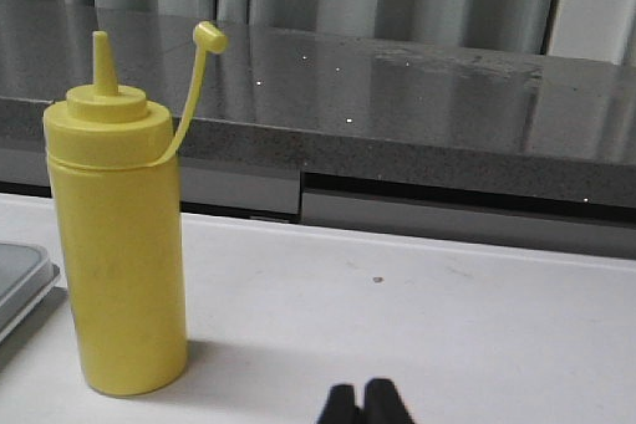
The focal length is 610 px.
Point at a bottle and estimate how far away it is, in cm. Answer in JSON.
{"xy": [111, 139], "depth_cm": 29.6}
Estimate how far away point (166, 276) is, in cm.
34.7
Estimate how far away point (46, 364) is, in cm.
38.0
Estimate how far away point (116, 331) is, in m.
0.34
